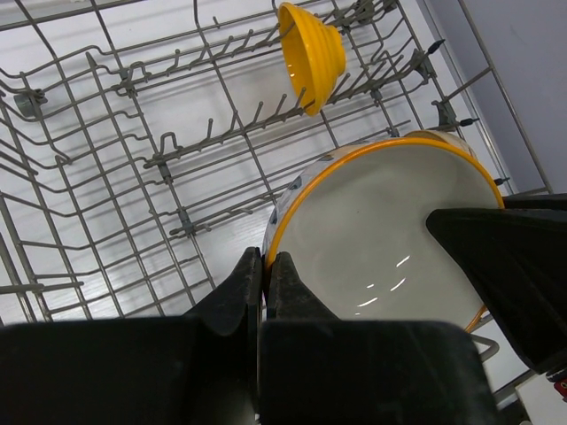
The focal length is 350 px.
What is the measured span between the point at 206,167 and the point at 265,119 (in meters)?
0.10

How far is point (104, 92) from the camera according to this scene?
1.339 ft

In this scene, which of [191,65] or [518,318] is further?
[191,65]

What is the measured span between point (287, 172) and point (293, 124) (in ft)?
0.22

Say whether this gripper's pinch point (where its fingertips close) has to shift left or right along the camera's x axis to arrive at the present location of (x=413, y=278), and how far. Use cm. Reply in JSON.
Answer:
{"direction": "right", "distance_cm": 7.4}

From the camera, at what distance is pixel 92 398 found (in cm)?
3.0

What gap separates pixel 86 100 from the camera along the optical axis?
1.354ft

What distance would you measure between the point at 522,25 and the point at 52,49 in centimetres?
63.5

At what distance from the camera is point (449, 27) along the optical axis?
0.58 m

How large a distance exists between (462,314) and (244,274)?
11.7 cm

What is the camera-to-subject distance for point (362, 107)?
0.48 meters

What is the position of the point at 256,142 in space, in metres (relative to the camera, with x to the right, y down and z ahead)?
(-0.039, -0.099, 0.462)

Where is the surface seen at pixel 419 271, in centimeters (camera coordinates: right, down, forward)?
(7.1, 2.9, 18.4)

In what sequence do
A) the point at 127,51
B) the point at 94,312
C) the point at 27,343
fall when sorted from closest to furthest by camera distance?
1. the point at 27,343
2. the point at 94,312
3. the point at 127,51

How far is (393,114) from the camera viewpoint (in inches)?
19.11

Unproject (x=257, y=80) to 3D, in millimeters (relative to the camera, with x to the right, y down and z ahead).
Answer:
(-39, -187, 471)

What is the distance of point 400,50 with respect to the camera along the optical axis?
1.594ft

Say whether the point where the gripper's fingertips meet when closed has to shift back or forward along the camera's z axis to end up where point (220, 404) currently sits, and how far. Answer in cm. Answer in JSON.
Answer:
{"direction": "back", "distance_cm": 9.3}

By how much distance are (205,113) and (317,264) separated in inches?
13.35

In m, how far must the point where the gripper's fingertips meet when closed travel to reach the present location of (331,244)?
0.04

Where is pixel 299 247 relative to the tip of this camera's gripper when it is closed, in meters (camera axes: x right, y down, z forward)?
(0.013, -0.002, 0.020)

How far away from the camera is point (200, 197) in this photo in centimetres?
43.7

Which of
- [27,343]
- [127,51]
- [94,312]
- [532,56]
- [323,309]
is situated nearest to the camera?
[27,343]

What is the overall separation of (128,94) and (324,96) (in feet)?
0.76

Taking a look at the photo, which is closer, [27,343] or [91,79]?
[27,343]

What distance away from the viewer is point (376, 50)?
1.638ft
